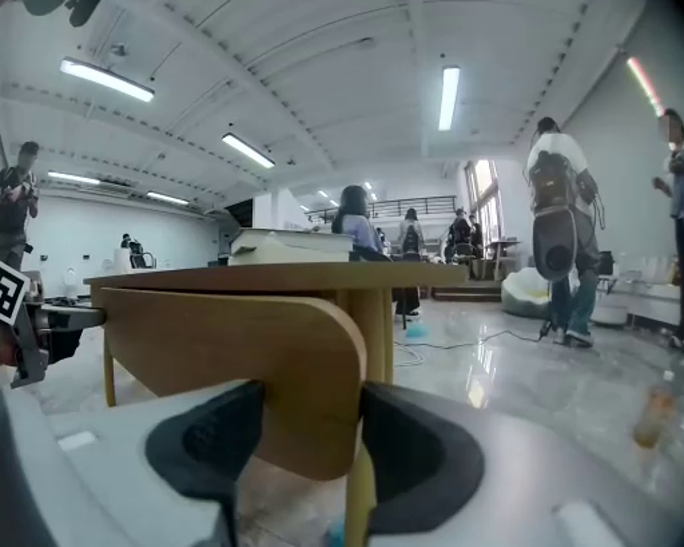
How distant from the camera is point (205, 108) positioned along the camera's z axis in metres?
2.062

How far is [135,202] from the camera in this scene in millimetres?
3486

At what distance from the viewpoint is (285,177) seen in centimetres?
458.6

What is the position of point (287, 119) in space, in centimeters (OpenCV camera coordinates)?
(-73.6, -233.6, 258.2)

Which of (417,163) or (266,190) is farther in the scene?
(266,190)

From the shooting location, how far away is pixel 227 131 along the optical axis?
2687mm

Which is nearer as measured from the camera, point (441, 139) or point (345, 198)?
point (345, 198)

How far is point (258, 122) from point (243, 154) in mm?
1053

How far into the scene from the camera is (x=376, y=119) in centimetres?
290.9

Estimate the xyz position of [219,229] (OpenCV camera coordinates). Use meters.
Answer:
(-4.115, -1.563, 6.053)

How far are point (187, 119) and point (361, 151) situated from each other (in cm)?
320.5

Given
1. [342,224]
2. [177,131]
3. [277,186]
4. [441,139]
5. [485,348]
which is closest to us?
[485,348]

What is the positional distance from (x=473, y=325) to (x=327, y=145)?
375.4cm

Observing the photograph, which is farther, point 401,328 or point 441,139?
point 441,139

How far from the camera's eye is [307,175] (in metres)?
4.410

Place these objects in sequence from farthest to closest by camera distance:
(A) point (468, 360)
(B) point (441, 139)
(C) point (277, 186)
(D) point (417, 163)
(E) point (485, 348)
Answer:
1. (C) point (277, 186)
2. (D) point (417, 163)
3. (B) point (441, 139)
4. (E) point (485, 348)
5. (A) point (468, 360)

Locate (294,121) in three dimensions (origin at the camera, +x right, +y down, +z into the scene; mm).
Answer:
(-664, -2407, 2713)

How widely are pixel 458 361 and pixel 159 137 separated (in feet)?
15.137

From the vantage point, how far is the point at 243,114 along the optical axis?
240.0 cm

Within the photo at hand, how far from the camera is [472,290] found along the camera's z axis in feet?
10.526

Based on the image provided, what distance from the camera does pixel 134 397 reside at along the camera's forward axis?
0.441 metres

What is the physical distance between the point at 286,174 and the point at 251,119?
1994 mm

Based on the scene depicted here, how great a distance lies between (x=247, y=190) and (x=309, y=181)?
185.1 centimetres
